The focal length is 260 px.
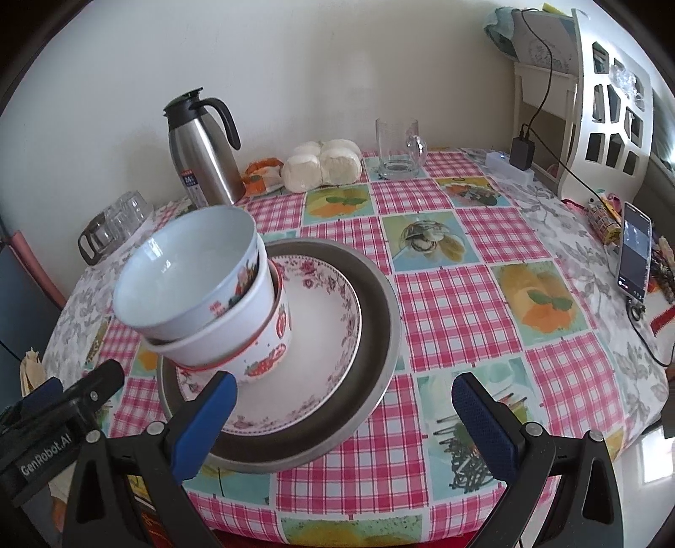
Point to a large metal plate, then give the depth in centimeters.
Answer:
[380, 337], 18.8 centimeters

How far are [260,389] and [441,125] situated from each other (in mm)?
714

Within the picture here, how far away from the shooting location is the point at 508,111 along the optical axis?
18.72 inches

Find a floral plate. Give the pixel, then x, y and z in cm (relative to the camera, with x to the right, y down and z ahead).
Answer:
(325, 337), at (-1.4, 3.5, 22.3)

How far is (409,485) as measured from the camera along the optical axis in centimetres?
16.2

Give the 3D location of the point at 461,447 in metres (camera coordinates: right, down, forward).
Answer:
(0.100, 0.126, 0.174)

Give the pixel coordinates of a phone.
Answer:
(635,253)

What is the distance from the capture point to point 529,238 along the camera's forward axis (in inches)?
12.40

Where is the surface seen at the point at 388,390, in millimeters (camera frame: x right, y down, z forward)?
(42, 85, 221)

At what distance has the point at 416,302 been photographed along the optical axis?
27.8 centimetres

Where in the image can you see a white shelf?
[599, 93]

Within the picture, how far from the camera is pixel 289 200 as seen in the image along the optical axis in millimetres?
454

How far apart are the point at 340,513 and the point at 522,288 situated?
0.308 m

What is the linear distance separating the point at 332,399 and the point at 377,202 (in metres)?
0.335

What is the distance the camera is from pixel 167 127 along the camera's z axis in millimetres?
473

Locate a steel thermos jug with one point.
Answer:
[203, 160]

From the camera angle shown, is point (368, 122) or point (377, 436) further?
point (368, 122)

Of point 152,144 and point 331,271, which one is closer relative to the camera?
point 331,271

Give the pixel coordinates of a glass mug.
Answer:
[399, 148]

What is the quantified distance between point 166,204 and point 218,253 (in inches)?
26.50

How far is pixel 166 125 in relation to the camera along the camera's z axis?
470mm

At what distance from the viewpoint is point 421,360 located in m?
0.234

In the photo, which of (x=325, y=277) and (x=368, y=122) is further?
(x=368, y=122)
